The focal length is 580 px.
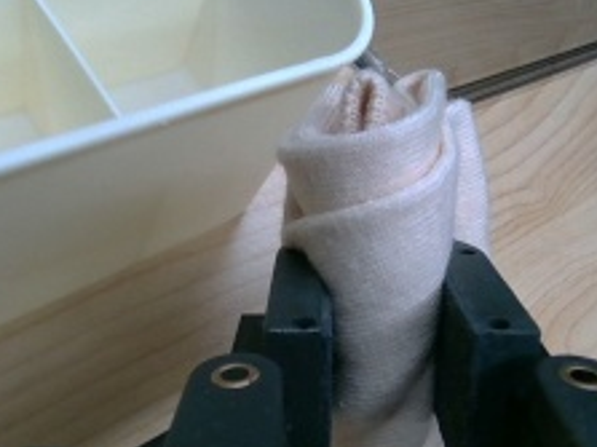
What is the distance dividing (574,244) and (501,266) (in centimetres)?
4.7

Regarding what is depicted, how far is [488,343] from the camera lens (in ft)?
0.235

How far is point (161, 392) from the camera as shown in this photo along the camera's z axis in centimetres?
15.2

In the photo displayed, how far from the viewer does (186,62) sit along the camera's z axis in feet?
0.667

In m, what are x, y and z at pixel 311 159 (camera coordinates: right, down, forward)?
(0.002, -0.009, 0.082)

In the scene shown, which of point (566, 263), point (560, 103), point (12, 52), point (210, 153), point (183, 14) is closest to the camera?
point (210, 153)

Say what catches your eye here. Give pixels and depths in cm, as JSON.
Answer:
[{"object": "rolled beige cloth", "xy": [386, 191], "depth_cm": 8.0}, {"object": "cream divided tray", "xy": [22, 186], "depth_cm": 9.1}]

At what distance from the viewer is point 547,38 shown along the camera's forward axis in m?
0.323

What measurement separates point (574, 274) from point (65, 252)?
19.8cm

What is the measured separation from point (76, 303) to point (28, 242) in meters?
0.050

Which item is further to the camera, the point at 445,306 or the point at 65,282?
the point at 65,282

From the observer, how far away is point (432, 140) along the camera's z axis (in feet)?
0.266

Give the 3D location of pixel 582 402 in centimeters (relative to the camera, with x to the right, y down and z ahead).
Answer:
(3.1, 2.0, 6.2)

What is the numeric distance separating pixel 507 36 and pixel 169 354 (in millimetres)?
249

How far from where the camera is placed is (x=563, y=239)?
24.4cm

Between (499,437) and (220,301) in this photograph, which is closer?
(499,437)

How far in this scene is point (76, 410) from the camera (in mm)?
143

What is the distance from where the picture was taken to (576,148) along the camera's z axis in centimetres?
28.2
